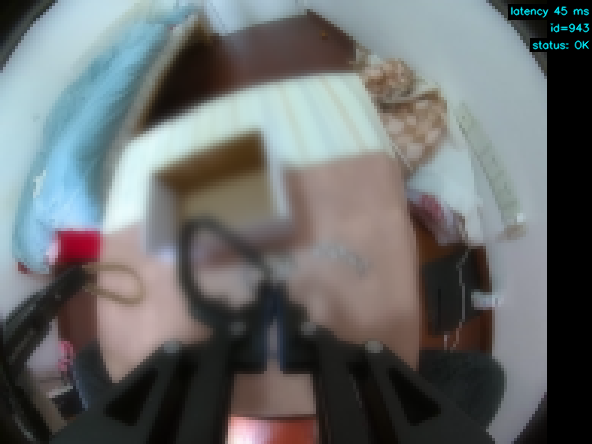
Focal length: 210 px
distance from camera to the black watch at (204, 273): 0.277 meters
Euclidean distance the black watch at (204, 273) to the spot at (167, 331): 0.117 meters
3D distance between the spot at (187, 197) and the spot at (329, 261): 0.234 meters
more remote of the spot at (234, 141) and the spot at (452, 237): the spot at (452, 237)
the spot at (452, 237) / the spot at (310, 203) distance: 0.582 meters
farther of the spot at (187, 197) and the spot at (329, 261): the spot at (187, 197)
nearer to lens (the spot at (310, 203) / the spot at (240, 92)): the spot at (310, 203)
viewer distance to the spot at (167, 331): 0.269 meters
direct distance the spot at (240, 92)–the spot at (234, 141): 0.213 meters
